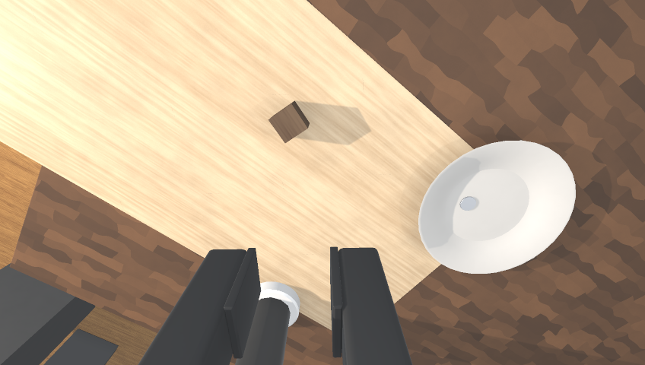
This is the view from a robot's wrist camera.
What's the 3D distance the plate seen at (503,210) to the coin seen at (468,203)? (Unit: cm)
5.4 cm
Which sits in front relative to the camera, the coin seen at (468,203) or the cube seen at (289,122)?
The cube
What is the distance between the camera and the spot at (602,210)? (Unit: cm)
38.5 cm
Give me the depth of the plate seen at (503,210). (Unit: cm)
38.2 cm
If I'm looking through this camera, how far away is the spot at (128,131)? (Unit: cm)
35.2 cm
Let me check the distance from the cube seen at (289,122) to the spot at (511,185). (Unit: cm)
30.6 cm
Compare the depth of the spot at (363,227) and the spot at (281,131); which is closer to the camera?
The spot at (281,131)
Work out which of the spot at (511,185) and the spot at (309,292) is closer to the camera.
The spot at (511,185)
